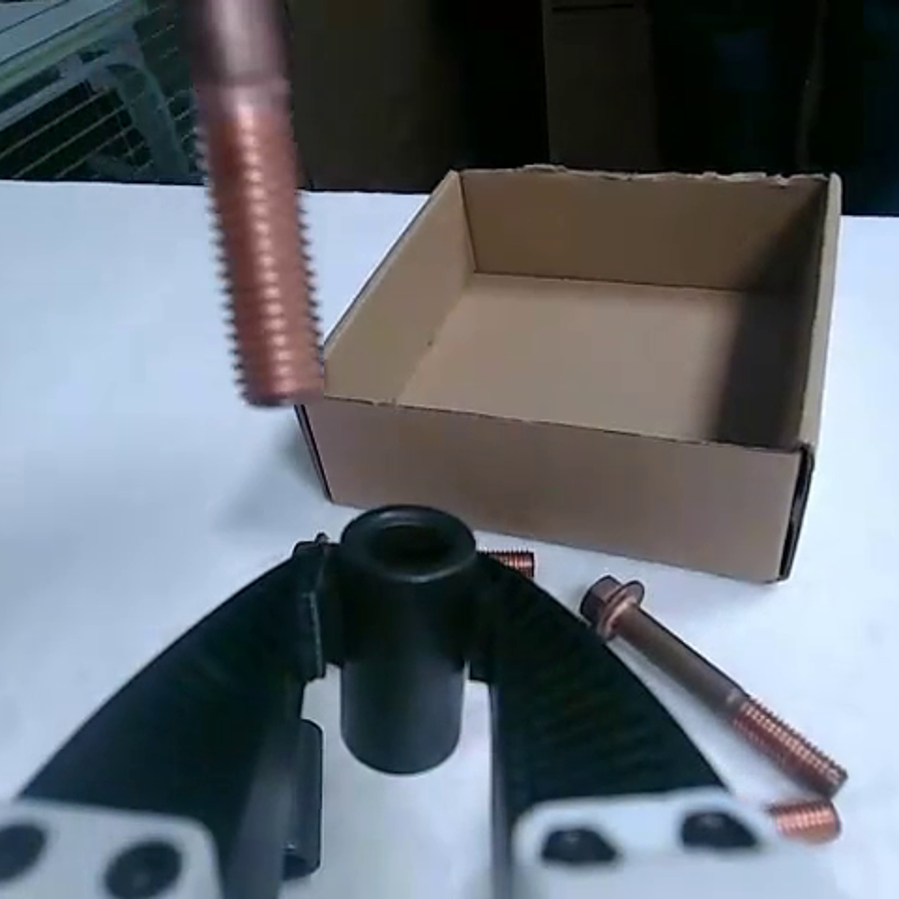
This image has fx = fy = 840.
From this photo, how wide is the box at (577, 360) in cm? Roughly is fine. 18
How far is the bolt at (611, 604) to the box at (577, 360) in cm? Roughly is fine. 15
